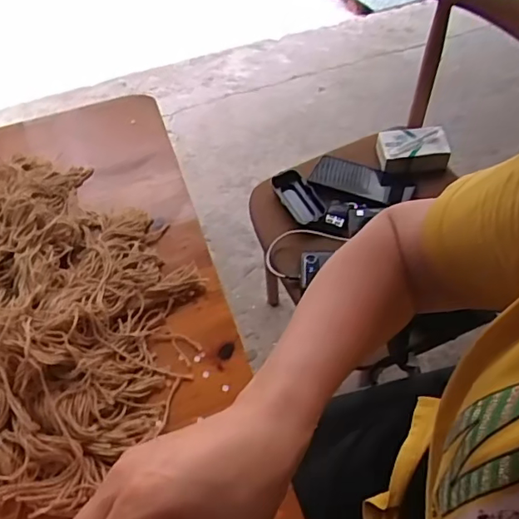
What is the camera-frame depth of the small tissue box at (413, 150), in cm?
93.0
